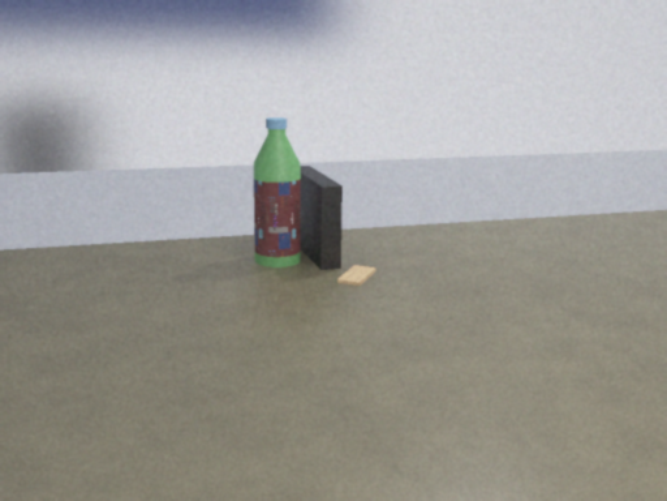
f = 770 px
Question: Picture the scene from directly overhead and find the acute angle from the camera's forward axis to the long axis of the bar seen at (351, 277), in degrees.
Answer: Approx. 22°

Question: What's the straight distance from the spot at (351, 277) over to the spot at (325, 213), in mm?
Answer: Approx. 98 mm

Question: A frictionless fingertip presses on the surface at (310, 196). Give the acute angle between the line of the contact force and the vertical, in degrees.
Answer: Approx. 90°

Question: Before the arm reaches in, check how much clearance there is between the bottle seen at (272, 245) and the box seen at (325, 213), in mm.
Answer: Approx. 13 mm

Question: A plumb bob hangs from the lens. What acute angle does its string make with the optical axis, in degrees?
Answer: Approx. 73°

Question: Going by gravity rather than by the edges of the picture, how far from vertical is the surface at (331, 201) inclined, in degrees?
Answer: Approx. 0°

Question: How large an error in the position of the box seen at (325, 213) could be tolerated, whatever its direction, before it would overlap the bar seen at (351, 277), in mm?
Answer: Approx. 17 mm

